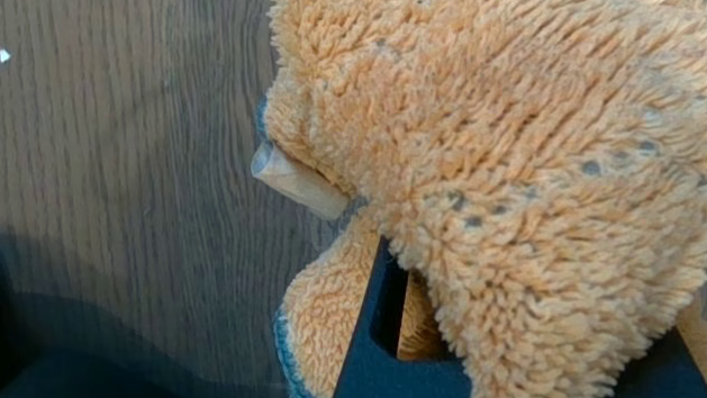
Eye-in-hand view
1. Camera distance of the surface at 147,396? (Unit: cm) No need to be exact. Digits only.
54
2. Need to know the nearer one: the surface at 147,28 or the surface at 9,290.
surface at 147,28
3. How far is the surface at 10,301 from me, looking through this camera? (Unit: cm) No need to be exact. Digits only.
54
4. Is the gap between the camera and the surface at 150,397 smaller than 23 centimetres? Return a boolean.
false
